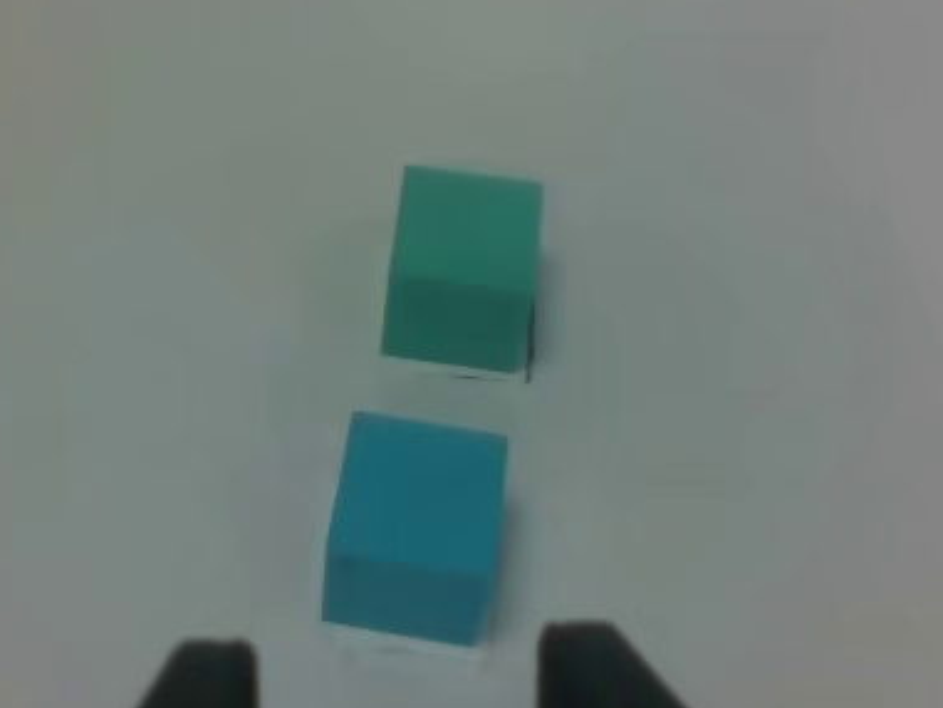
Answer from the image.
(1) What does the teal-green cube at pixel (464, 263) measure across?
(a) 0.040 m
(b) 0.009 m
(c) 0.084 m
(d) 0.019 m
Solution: (a) 0.040 m
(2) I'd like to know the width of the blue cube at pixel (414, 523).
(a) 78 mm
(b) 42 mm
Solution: (b) 42 mm
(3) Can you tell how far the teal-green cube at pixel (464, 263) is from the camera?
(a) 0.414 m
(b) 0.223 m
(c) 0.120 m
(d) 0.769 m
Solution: (a) 0.414 m
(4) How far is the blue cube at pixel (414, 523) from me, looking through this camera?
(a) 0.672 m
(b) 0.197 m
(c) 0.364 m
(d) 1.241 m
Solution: (c) 0.364 m
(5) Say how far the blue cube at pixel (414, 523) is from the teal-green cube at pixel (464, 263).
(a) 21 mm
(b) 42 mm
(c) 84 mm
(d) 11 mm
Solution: (c) 84 mm
